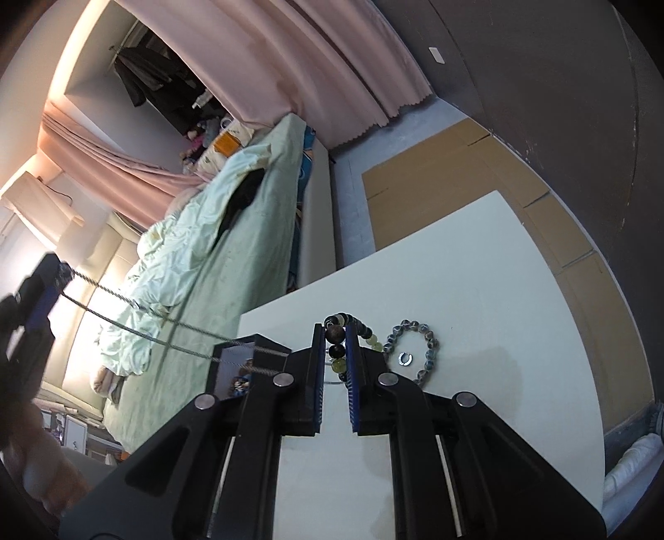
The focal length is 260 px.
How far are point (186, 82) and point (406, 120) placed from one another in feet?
6.729

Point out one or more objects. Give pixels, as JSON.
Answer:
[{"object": "bead bracelet", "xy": [336, 347]}]

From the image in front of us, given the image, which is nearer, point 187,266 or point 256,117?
point 187,266

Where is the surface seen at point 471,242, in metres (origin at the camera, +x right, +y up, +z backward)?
(0.143, 0.024, -0.235)

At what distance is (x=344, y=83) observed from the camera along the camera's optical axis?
120.3cm

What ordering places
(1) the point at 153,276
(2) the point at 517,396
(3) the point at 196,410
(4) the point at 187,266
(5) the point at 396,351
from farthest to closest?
(1) the point at 153,276
(4) the point at 187,266
(5) the point at 396,351
(2) the point at 517,396
(3) the point at 196,410

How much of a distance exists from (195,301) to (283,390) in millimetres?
697

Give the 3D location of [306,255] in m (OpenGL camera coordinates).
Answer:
(-0.078, 0.034, -0.760)

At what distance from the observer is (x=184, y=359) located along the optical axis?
0.515 m

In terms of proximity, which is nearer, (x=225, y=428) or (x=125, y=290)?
(x=225, y=428)

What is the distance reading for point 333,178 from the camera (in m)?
1.524

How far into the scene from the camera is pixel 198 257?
0.766 m

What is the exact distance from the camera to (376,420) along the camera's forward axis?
66 mm

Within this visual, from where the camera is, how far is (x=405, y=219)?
3.162 ft

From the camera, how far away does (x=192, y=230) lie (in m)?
0.998

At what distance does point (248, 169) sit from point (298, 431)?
868 millimetres

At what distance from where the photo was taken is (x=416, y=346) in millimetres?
222

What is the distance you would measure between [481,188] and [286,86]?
122.4cm
